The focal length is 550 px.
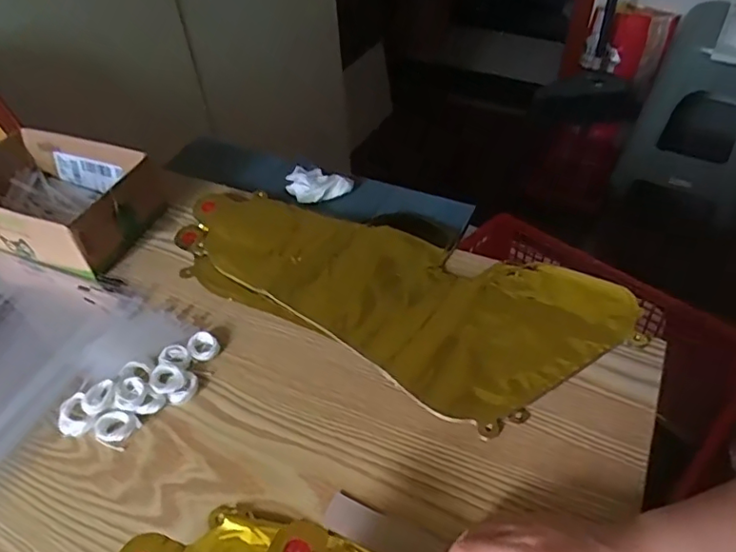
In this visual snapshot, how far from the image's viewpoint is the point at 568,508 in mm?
378

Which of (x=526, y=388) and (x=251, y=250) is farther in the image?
(x=251, y=250)

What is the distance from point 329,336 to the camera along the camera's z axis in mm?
495

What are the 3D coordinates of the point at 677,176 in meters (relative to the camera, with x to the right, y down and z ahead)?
(1.081, -0.348, 1.936)

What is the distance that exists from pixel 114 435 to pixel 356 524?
0.672ft

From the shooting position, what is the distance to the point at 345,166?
60.04 inches

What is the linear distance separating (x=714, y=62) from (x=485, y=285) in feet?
4.757

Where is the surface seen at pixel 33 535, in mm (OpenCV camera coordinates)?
(-235, 183, 389)

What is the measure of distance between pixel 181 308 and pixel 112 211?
13.4 cm

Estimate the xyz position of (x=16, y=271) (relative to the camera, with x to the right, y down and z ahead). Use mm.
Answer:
(-374, -5, 590)

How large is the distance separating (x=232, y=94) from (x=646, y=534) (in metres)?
1.284

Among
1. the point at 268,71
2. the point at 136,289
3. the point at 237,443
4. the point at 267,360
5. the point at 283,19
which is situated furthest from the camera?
the point at 268,71

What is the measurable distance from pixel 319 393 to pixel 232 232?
227mm

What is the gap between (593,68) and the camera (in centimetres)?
205.8

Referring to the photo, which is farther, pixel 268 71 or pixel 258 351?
pixel 268 71

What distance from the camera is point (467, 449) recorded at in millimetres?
414

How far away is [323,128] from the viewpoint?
147.8 cm

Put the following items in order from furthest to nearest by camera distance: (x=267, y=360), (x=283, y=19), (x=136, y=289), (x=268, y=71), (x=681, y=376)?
(x=268, y=71) > (x=283, y=19) > (x=681, y=376) > (x=136, y=289) > (x=267, y=360)

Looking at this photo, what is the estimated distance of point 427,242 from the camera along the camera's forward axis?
0.587 metres

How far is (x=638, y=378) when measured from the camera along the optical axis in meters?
0.450

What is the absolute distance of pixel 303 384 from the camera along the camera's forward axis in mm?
463

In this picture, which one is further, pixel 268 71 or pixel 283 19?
pixel 268 71

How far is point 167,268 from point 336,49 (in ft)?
3.324
